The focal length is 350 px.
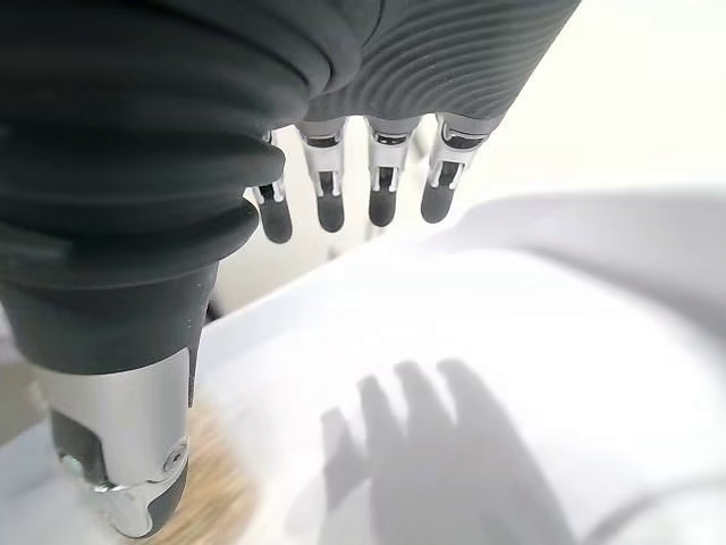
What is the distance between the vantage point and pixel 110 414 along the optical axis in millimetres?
66

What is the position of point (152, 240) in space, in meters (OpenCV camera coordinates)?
(-0.030, -0.005, 0.052)

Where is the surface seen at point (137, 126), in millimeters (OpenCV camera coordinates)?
(-28, -19, 45)

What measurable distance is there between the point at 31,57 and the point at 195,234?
1.05 inches

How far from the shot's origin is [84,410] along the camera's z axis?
0.210 feet

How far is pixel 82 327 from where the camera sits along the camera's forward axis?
5.6 centimetres

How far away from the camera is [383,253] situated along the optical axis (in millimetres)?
397

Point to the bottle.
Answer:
[217, 477]

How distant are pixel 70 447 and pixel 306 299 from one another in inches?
13.76

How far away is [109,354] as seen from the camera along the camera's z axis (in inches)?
2.34

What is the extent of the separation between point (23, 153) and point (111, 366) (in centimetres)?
3.6

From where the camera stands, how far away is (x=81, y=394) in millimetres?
62

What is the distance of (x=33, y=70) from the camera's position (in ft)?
0.123

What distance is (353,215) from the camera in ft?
1.898
